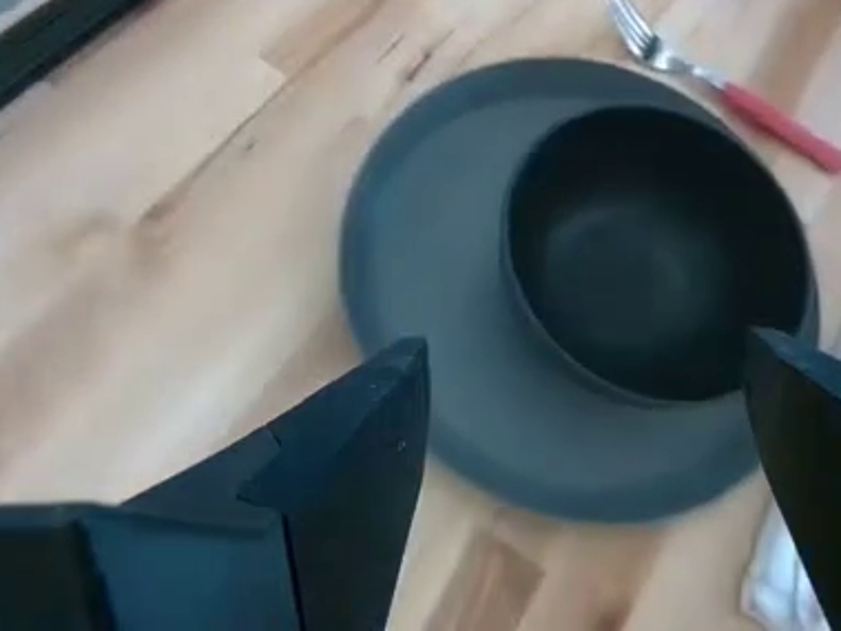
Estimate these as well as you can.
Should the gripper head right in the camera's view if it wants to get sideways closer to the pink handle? yes
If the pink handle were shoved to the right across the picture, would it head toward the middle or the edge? the edge
